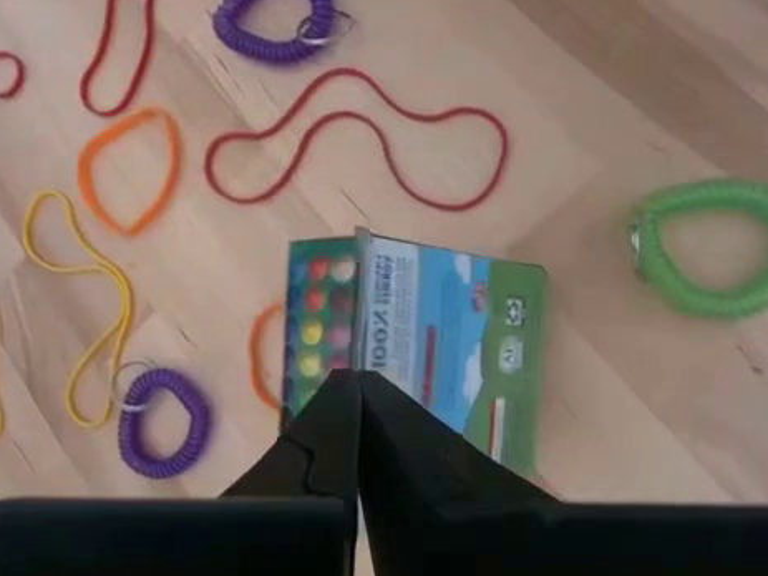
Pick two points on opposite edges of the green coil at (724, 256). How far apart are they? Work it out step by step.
True size ≈ 4.6 cm
Opposite edges: (724, 180), (724, 317)
Apparent size = 317 - 180 = 137 px
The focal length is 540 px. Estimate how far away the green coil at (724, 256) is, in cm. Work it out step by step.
Distance = focal length · true size / apparent size = 540 · 4.6 / 137 = 18.1 cm
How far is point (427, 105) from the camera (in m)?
0.216
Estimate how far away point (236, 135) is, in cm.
24.7
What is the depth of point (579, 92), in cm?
19.6
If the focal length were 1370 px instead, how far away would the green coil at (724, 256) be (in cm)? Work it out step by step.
Distance = focal length · true size / apparent size = 1370 · 4.6 / 137 = 46.0 cm
